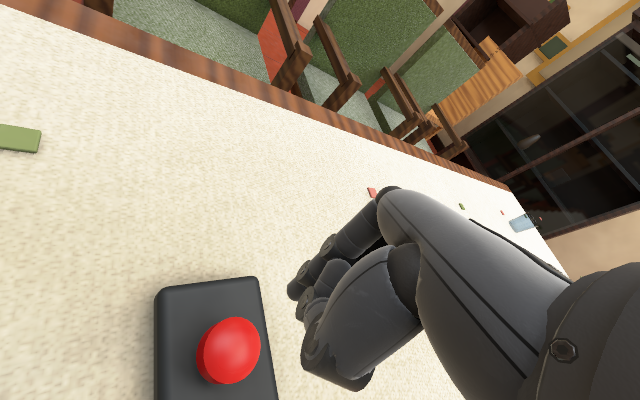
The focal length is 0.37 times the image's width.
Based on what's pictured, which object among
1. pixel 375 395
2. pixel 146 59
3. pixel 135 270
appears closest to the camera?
pixel 135 270

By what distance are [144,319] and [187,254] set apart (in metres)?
0.063

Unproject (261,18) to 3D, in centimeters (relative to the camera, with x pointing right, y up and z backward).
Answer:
(-24.8, 77.0, -107.5)

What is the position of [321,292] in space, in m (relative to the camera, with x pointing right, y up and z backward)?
(0.001, -0.048, -0.132)

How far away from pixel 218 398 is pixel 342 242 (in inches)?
6.31

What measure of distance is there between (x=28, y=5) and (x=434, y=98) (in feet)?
6.624

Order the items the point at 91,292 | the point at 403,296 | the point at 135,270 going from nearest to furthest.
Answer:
the point at 403,296, the point at 91,292, the point at 135,270

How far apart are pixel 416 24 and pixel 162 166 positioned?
4.879ft

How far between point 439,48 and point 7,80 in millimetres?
1752

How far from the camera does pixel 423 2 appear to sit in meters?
1.203

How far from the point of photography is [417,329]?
8.1cm

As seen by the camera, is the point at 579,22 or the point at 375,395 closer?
the point at 375,395

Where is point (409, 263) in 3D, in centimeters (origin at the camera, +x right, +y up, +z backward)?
(2.8, -2.0, -8.0)

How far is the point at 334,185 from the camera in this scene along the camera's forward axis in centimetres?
45.9

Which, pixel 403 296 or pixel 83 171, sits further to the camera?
pixel 83 171

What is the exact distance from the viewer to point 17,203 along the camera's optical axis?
193 mm

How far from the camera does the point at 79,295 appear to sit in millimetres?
189

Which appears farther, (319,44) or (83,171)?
(319,44)

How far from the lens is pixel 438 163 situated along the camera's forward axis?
956 mm

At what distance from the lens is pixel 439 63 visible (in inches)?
61.66

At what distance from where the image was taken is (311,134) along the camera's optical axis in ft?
1.628

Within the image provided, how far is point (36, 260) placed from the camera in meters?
0.185

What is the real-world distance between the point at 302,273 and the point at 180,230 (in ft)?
0.535
